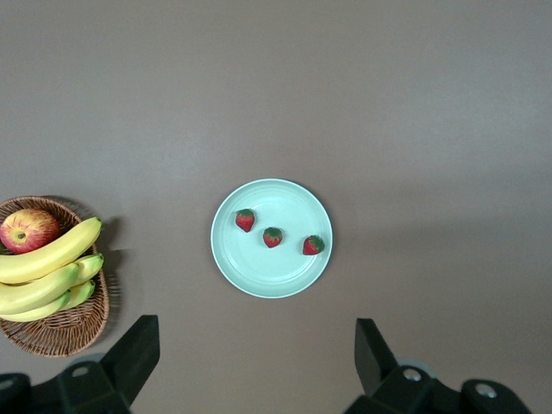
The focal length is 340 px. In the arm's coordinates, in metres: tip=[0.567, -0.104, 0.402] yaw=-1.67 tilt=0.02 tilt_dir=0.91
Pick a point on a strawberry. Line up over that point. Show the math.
Strawberry: pixel (272, 235)
Where the gripper would land: (276, 230)
Error right in the picture ~ -0.006 m
Error up in the picture ~ -0.007 m
Picture right, in the arm's axes = (cos(yaw), sin(yaw)) = (cos(-1.67), sin(-1.67)) = (-0.099, -0.995)
Picture up, in the arm's axes = (-sin(yaw), cos(yaw)) = (0.995, -0.099)
Move = error right * picture right + error up * picture up = -0.006 * (-0.099, -0.995) + (-0.007) * (0.995, -0.099) = (-0.006, 0.007) m
Target = tip + move = (0.567, -0.104) + (-0.006, 0.007) = (0.561, -0.097) m
Length of the move = sqrt((-0.006)**2 + 0.007**2) = 0.009 m
Lined up before the move (within 0.02 m)? 0.009 < 0.02, so yes
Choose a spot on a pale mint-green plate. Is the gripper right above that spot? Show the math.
Pale mint-green plate: pixel (277, 272)
Where the gripper would land: (276, 230)
Error right in the picture ~ -0.001 m
Error up in the picture ~ -0.074 m
Picture right, in the arm's axes = (cos(yaw), sin(yaw)) = (cos(-1.67), sin(-1.67)) = (-0.099, -0.995)
Picture up, in the arm's axes = (-sin(yaw), cos(yaw)) = (0.995, -0.099)
Move = error right * picture right + error up * picture up = -0.001 * (-0.099, -0.995) + (-0.074) * (0.995, -0.099) = (-0.074, 0.008) m
Target = tip + move = (0.567, -0.104) + (-0.074, 0.008) = (0.493, -0.096) m
Length of the move = sqrt((-0.074)**2 + 0.008**2) = 0.074 m
Lined up (within 0.02 m)? 0.074 >= 0.02, so no
